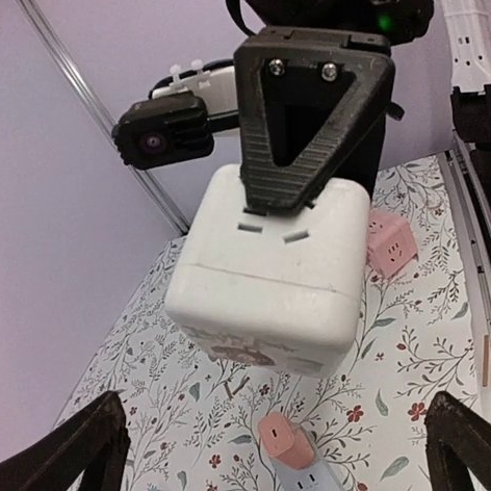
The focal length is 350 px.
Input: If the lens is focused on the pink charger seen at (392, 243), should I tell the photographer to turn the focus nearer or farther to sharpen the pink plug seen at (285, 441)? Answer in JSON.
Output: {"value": "nearer"}
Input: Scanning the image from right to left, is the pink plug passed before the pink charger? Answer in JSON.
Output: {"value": "no"}
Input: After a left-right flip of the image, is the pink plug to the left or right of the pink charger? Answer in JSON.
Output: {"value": "right"}
